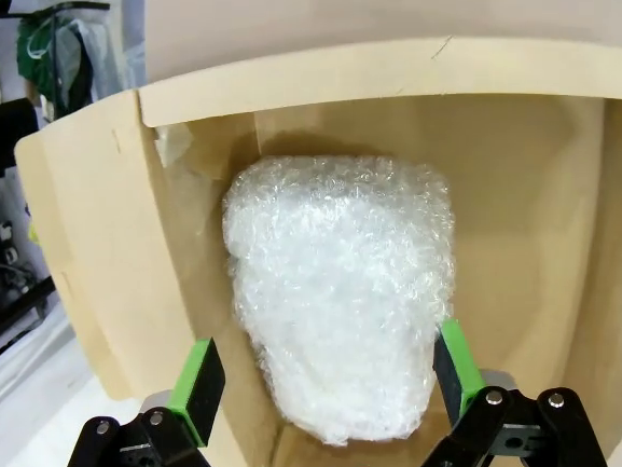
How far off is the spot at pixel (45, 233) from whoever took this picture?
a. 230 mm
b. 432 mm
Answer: a
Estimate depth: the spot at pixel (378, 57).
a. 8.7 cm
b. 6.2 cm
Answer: a
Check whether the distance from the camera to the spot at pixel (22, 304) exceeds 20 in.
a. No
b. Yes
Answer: b
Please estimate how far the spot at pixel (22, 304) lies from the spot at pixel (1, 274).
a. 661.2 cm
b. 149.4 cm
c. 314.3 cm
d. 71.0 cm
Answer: d
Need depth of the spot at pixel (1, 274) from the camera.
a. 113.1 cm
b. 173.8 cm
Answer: b
